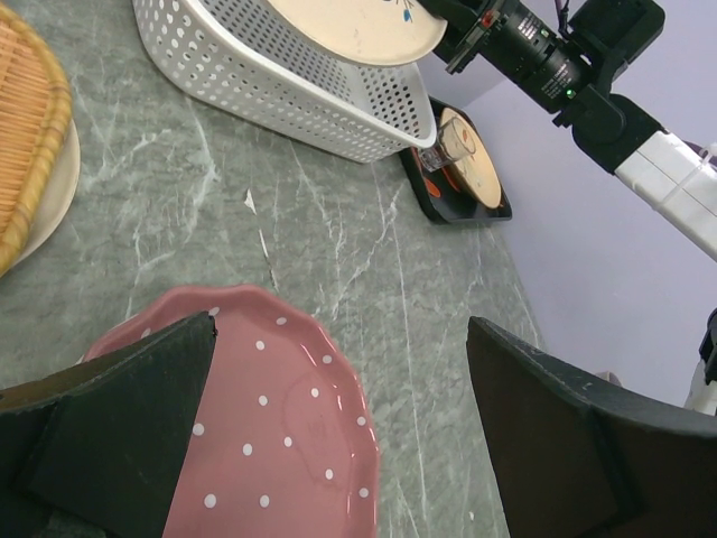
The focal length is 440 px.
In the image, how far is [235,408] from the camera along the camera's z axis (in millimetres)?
249

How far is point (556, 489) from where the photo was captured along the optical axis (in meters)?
0.081

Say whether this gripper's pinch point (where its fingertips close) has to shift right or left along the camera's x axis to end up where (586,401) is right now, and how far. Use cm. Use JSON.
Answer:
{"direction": "right", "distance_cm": 4.6}

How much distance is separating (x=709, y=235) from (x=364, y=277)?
32.4cm

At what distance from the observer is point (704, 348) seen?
17.80 inches

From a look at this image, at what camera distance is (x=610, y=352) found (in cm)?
78.9

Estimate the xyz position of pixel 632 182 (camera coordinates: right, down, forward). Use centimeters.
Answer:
(26.2, -8.5, 41.4)

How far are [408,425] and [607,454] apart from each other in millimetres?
386

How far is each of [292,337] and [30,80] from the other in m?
0.217

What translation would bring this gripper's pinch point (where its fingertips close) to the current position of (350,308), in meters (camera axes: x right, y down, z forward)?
(-0.001, 0.018, 0.281)

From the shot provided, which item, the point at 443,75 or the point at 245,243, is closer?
the point at 245,243

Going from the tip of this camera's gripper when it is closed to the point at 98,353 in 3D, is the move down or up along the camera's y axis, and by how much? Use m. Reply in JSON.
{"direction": "down", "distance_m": 0.019}

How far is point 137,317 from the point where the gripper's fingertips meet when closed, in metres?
0.122

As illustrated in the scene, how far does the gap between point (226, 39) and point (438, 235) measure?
0.407 metres

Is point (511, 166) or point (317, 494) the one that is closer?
point (317, 494)

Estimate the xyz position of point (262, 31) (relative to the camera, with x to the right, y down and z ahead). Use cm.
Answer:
(-10.5, -26.8, 48.6)

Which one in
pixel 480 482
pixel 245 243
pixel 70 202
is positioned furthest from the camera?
pixel 480 482

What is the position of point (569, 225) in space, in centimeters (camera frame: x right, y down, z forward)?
(39.9, -8.6, 81.9)

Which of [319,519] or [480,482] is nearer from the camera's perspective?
[319,519]

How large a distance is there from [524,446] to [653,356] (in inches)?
32.10

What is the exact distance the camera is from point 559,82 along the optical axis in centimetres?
42.5

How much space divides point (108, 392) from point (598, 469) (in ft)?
0.293

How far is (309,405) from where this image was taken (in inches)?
11.32

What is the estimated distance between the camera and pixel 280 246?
15.44 inches

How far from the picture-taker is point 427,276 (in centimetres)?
57.0

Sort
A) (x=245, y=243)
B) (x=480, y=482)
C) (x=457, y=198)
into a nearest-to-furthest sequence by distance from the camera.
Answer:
1. (x=245, y=243)
2. (x=480, y=482)
3. (x=457, y=198)

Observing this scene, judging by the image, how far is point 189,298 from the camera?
24.2 centimetres
